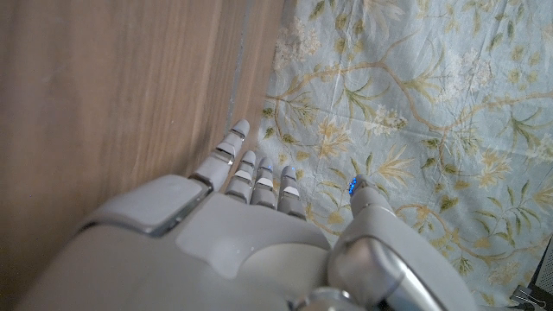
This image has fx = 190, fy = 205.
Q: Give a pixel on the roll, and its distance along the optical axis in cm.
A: Not in view
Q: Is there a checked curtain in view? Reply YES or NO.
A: NO
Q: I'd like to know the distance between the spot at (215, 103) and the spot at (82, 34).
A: About 12.8 cm
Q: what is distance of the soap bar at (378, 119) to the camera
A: Soap bar not found
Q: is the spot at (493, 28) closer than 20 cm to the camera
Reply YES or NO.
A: NO
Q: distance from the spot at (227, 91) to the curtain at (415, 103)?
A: About 48.7 cm
